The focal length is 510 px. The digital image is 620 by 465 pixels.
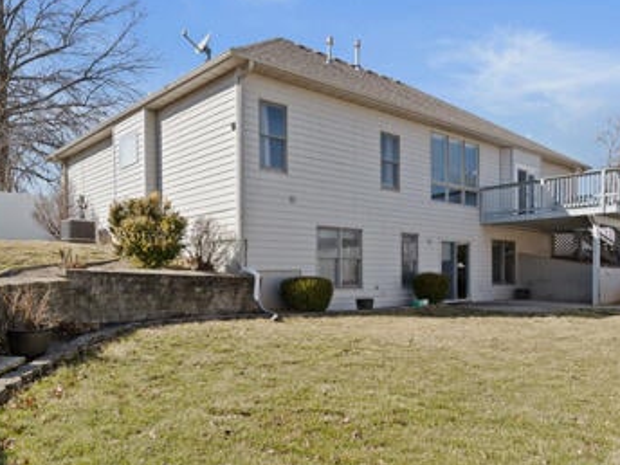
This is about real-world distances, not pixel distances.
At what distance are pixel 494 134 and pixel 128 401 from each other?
15.6 meters

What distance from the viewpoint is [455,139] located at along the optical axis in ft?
54.4

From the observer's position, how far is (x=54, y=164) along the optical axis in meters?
24.1

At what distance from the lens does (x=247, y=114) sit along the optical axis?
11584 mm

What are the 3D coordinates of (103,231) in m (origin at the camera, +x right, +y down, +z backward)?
(-6.71, 0.02, -16.64)

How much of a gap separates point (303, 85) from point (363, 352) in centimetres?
755

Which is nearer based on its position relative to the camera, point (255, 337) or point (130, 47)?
point (255, 337)

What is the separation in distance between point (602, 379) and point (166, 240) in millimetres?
8170

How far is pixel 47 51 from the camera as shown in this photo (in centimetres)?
2413

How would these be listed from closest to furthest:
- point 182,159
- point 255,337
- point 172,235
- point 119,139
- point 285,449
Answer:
point 285,449 → point 255,337 → point 172,235 → point 182,159 → point 119,139

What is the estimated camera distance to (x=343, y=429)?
419cm

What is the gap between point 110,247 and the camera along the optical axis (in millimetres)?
14700

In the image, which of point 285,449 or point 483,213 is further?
point 483,213

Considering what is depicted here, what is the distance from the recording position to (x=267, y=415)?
446 centimetres

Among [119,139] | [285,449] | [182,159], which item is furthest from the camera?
[119,139]

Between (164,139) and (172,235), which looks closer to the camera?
(172,235)

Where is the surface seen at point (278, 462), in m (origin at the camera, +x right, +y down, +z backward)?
(-0.23, 1.68, -3.57)

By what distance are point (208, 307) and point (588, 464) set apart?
7.42m

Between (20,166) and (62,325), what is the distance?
770 inches

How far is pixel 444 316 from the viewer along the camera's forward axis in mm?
11888

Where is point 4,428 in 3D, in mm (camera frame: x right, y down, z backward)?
(-2549, 1635, -4117)

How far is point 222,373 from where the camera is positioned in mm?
5712

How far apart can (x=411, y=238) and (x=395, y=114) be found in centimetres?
355
